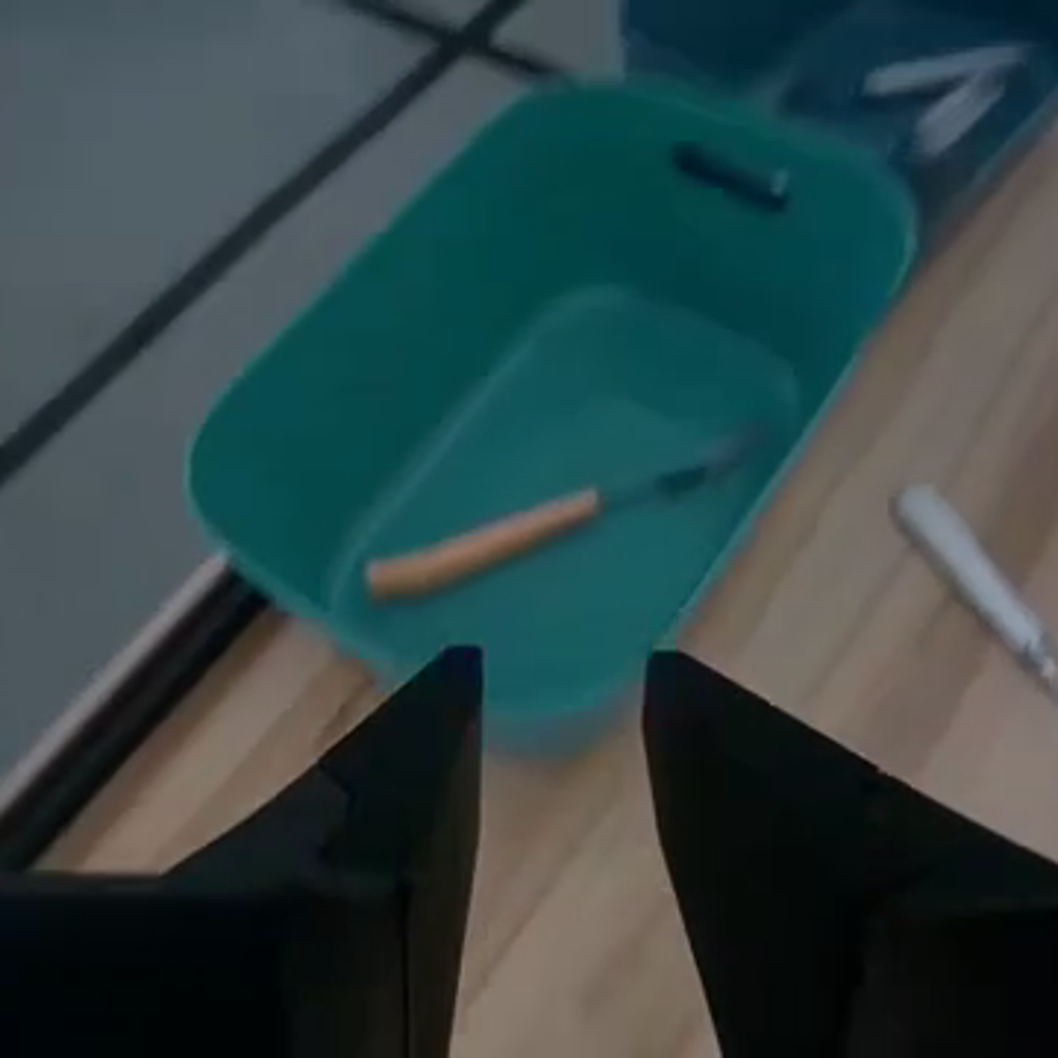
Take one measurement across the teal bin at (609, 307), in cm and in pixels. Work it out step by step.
Real size: about 20.6 cm
Edge pixels: (379, 238), (756, 511)
Apparent size = sqrt((756 - 379)^2 + (511 - 238)^2) = 465 px
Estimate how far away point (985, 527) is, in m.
0.42
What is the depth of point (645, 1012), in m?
0.35
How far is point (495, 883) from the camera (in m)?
0.38
